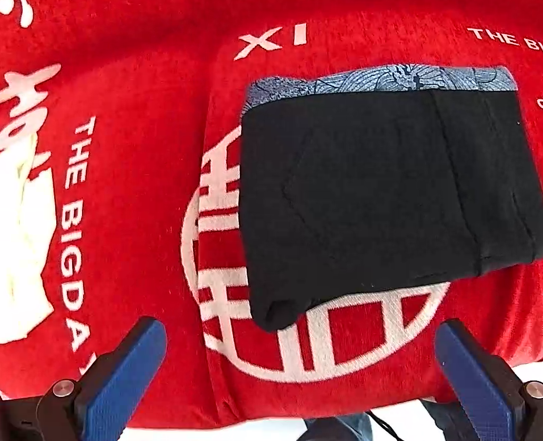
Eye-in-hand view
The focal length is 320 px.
Need depth of the surface at <140, 200> from the camera.
[1] 72mm
[2] 344mm
[3] 33mm
[4] 158mm
=> [2] 344mm
How far are the surface at <339, 154> and the surface at <364, 58> from each other?
[1] 99mm
[2] 197mm
=> [2] 197mm
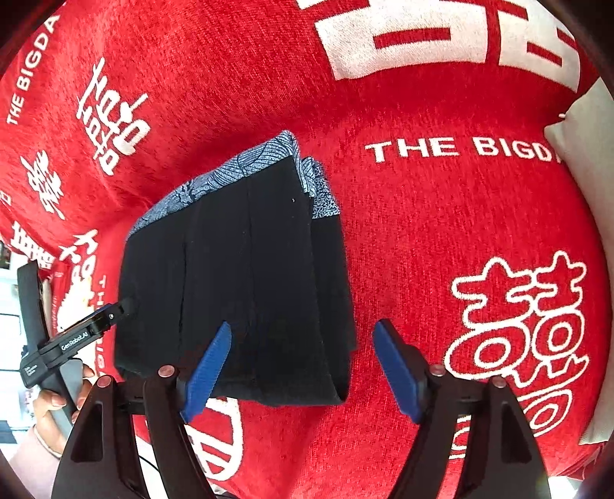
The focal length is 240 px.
Need depth of the surface at <341, 365> from the camera.
[1] 492mm
[2] 252mm
[3] 66mm
[4] 129mm
=> [4] 129mm
How far are the surface at <202, 285> and the surface at <231, 289> from each other?
=> 32mm
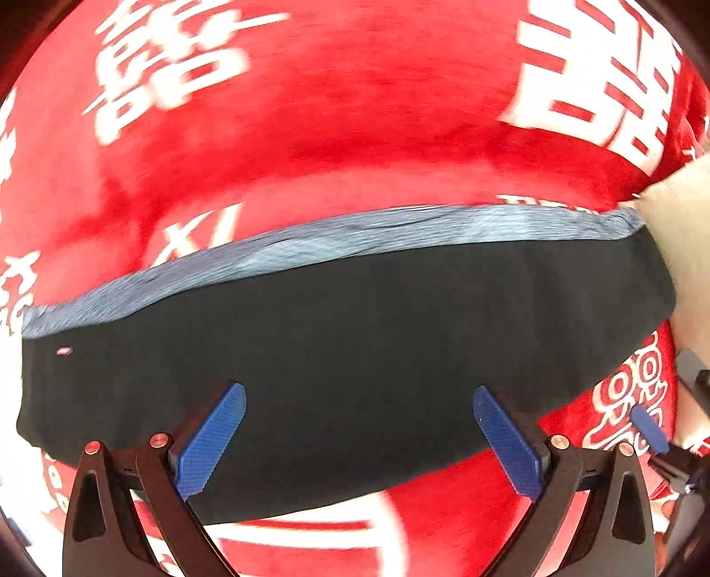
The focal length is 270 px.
Need depth of the surface at <396, 375> from the camera.
[1] 287mm
[2] 150mm
[3] 78mm
=> [2] 150mm
How far are the surface at <420, 393> and the surface at <380, 371> from each other?
=> 26mm
